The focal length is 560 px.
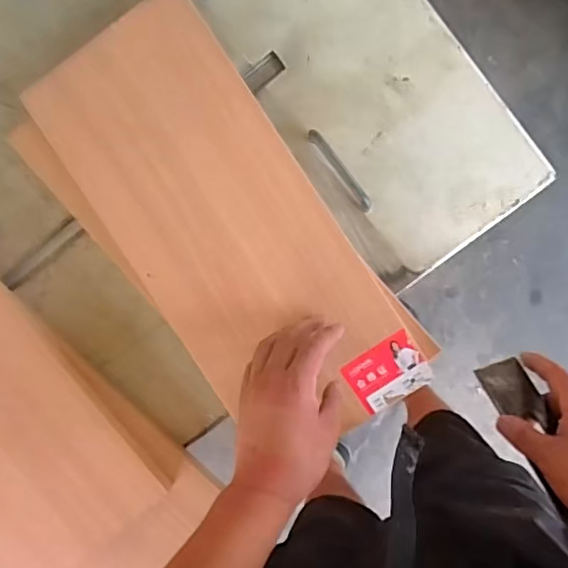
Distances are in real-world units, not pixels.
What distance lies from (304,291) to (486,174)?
0.208m

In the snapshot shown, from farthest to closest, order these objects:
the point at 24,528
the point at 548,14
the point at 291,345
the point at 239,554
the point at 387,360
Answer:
the point at 548,14 > the point at 24,528 > the point at 387,360 > the point at 291,345 > the point at 239,554

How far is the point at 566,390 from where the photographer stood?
0.447 m

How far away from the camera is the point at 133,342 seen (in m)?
0.583

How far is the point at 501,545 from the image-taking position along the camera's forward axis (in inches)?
19.29

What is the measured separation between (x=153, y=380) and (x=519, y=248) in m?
0.905

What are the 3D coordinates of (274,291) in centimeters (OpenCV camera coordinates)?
(-0.9, 0.8, 54.1)

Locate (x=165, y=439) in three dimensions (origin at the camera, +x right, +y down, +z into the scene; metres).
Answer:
(-0.124, 0.163, 0.588)

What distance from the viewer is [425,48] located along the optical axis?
536 millimetres

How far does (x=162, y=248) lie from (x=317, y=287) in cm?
15.3

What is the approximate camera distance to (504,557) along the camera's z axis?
1.571 ft

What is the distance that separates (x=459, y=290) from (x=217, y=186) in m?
0.834

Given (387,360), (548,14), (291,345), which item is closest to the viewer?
(291,345)

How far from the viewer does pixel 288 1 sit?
0.545m

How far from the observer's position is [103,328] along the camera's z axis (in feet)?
1.924

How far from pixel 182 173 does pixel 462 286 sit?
85.6cm

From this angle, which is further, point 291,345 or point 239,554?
point 291,345

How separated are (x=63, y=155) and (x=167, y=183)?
10.7cm

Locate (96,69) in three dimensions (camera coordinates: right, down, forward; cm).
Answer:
(-17.6, -20.2, 52.8)

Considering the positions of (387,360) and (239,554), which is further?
(387,360)

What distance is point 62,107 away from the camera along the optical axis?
0.532 m

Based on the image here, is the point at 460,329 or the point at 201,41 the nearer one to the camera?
the point at 201,41

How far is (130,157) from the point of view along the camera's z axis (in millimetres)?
533
